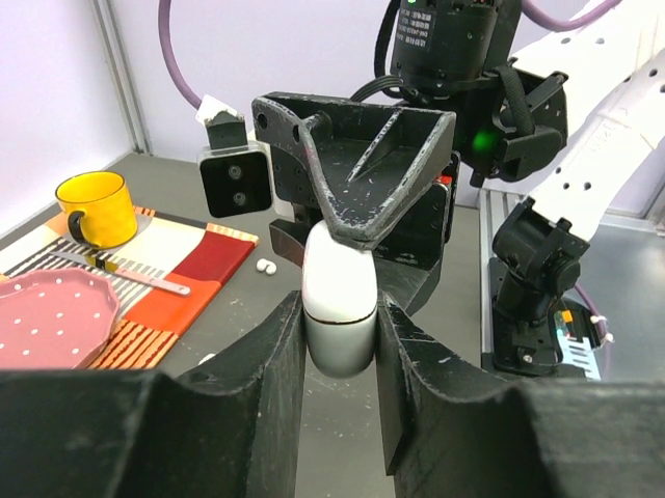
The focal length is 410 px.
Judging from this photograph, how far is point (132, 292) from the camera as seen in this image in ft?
1.728

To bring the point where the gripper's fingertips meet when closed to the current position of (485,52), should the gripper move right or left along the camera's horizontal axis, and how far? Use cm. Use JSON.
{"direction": "right", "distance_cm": 8.4}

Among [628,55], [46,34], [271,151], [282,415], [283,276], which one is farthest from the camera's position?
[46,34]

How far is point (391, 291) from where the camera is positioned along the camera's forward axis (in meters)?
0.178

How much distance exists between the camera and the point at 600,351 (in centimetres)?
48.3

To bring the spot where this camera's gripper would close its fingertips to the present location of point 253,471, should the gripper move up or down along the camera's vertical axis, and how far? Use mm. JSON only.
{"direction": "down", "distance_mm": 17}

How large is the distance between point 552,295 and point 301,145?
38.4 centimetres

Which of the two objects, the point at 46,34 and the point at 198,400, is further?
the point at 46,34

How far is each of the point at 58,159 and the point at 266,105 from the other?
701 mm

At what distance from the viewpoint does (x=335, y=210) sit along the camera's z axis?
0.130 metres

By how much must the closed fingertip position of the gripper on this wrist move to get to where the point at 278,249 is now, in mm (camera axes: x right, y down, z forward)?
(-36, -19, 92)

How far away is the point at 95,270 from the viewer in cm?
55.3

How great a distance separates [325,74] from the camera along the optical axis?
706 mm

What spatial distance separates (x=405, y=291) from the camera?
0.584 feet

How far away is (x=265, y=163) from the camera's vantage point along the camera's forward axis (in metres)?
0.252

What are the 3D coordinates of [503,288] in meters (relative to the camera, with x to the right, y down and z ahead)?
(0.204, 0.048, 0.498)

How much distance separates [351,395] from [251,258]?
10.16 inches

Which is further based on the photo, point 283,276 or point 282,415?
point 283,276

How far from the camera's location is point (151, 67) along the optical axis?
786 mm

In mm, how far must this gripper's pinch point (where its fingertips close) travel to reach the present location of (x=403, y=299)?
36

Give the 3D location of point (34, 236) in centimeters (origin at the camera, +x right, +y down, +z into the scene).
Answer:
(-45.1, -2.0, 59.7)

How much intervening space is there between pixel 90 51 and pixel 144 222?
14.40 inches

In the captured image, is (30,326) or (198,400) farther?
(30,326)

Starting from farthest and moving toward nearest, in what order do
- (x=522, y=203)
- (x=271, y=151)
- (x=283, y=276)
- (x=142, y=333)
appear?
1. (x=283, y=276)
2. (x=142, y=333)
3. (x=522, y=203)
4. (x=271, y=151)

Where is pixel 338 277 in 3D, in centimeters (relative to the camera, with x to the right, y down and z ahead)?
(0.0, 0.8, 11.7)

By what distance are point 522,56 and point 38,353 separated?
21.67 inches

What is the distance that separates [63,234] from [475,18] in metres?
0.636
